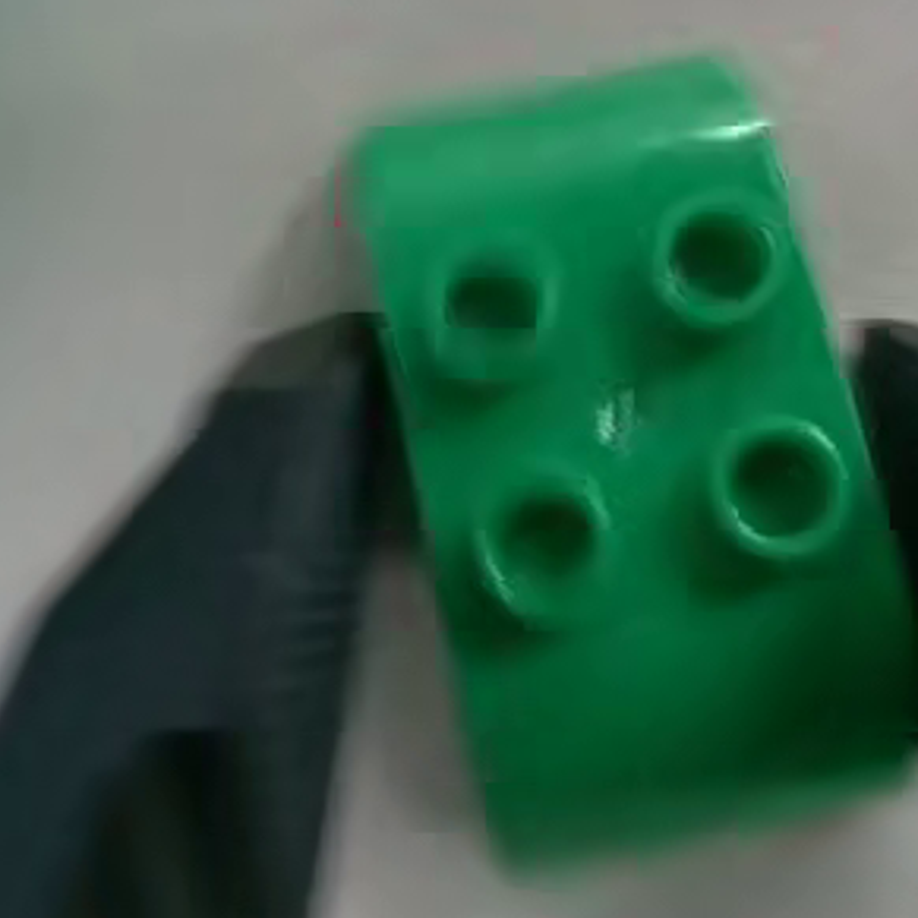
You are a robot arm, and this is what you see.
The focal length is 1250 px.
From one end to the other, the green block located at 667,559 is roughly 0.05 m.
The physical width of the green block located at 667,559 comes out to 0.03 m.
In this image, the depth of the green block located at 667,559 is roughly 0.08 m.
